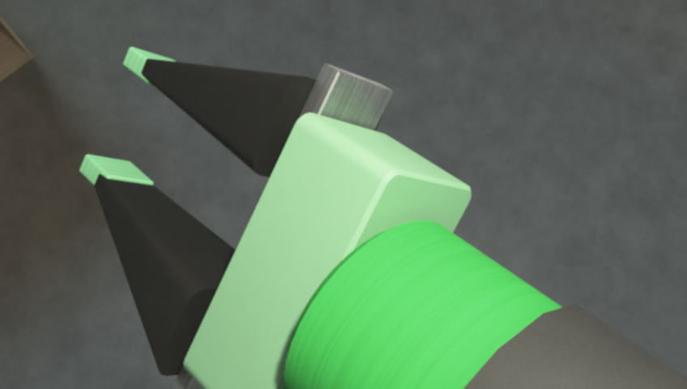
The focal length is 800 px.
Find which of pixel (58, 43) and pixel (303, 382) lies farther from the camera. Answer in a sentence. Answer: Pixel (58, 43) is farther.
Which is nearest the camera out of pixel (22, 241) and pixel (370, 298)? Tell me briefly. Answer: Pixel (370, 298), I think.
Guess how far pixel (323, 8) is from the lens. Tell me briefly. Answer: Around 148.1 centimeters.
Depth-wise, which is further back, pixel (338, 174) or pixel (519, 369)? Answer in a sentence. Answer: The more distant is pixel (338, 174).
